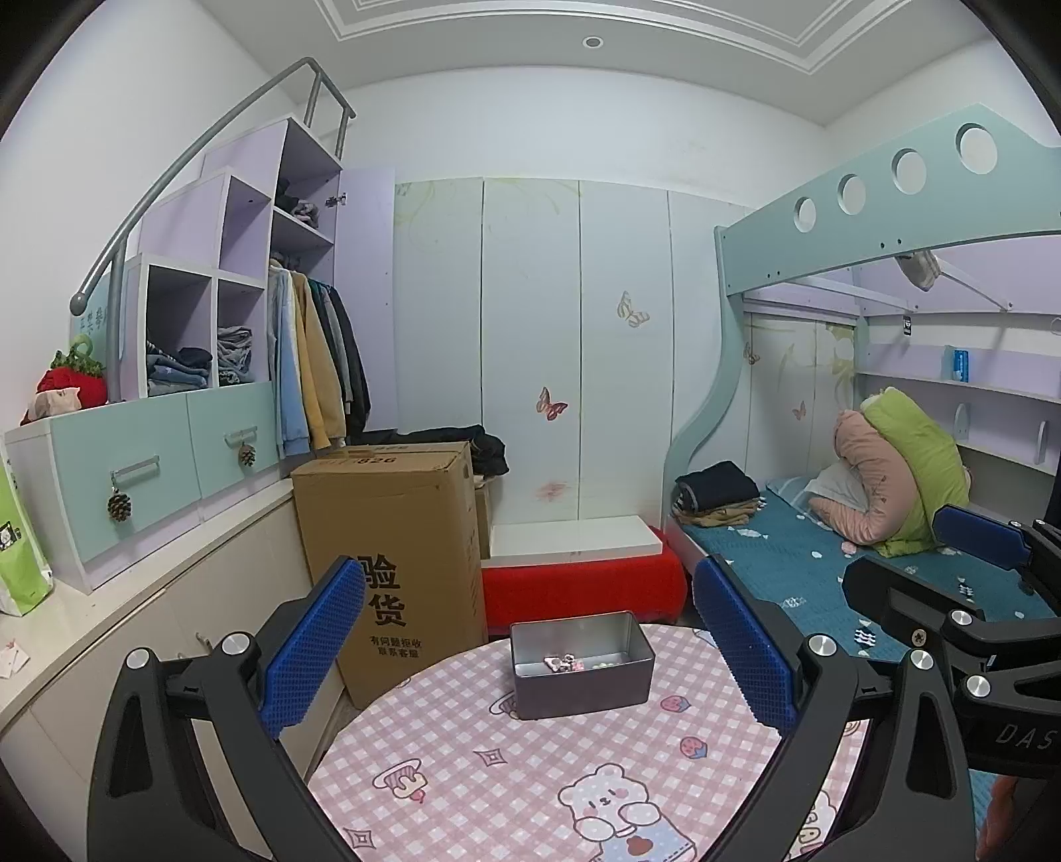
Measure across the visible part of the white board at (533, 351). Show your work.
True span: about 38.9 cm
Opposite edges: (483, 351), (579, 351)
Span in the image = 579 - 483 = 96 px
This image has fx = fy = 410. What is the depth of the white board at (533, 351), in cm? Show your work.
Distance from the camera = focal length * true span / span in the image = 410 * 38.9 / 96 = 166.1 cm
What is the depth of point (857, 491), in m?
1.21
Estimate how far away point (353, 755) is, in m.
0.29
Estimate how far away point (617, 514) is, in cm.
176.5
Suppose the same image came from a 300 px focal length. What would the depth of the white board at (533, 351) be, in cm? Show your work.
Distance from the camera = focal length * true span / span in the image = 300 * 38.9 / 96 = 121.6 cm
